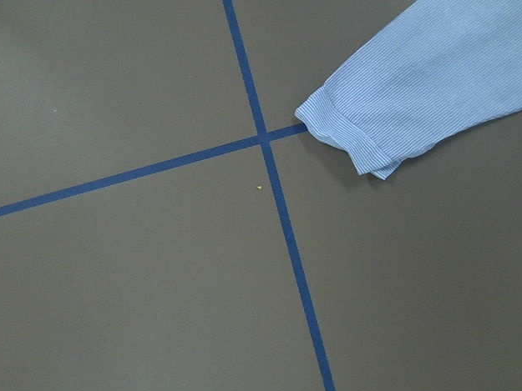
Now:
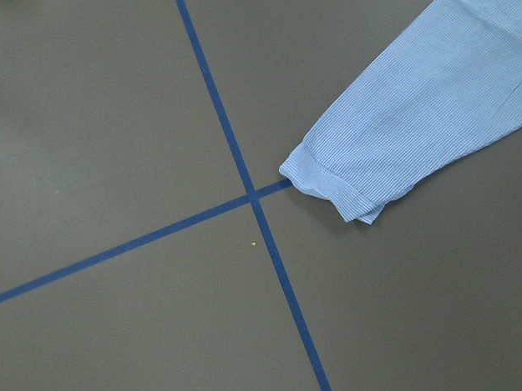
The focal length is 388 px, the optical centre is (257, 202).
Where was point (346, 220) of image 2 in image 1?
[359, 173]
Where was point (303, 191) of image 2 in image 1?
[318, 137]
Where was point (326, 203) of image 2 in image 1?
[340, 152]
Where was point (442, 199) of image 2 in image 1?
[461, 162]
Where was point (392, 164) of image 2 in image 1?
[414, 120]
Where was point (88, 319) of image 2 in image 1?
[80, 247]
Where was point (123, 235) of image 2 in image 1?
[123, 164]
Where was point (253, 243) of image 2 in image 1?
[259, 187]
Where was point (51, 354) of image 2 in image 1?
[39, 278]
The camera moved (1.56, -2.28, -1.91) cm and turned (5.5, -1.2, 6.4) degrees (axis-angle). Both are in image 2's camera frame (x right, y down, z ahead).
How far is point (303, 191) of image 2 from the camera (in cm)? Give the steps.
In image 1: (318, 137)
Lens distortion: small
With the camera's turn undone = (318, 137) rotated by (-5.5, 1.2, -6.4) degrees = (320, 168)
Shift in y = 168 - 191 = -23 px
Pixels from centre = 168 - 202 = -34 px
Depth = (focal length · move down - pixels from centre · move ahead) / shift = (388 · (-2.28) - (-34) · (-1.91)) / (-23) = (-884.64 - 64.94) / (-23) = -949.58 / (-23) = 41.3 cm
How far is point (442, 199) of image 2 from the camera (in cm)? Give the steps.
In image 1: (461, 162)
Lens distortion: small
With the camera's turn undone = (461, 162) rotated by (-5.5, 1.2, -6.4) degrees = (466, 176)
Shift in x = 466 - 442 = 24 px
Pixels from centre = 466 - 257 = 209 px
Depth = (focal length · move right - pixels from centre · move ahead) / shift = (388 · 1.56 - 209 · (-1.91)) / 24 = (605.28 - (-399.19)) / 24 = 1004.47 / 24 = 41.9 cm
